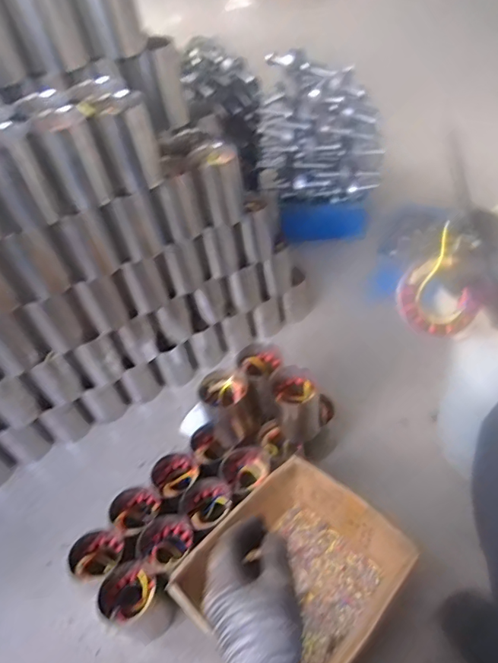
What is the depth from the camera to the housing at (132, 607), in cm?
81.1
